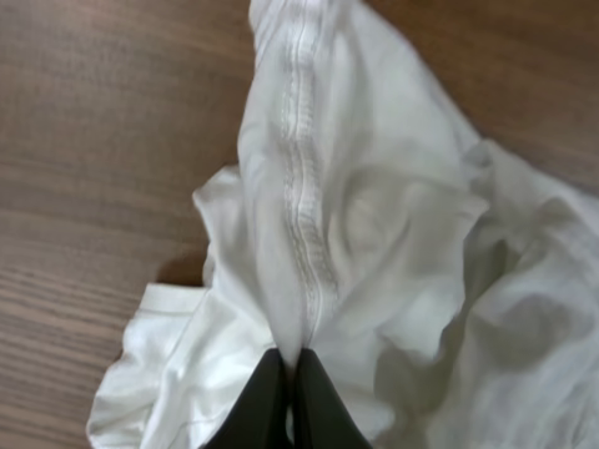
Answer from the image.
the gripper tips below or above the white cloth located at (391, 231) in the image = below
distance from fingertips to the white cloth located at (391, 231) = 11.4 cm
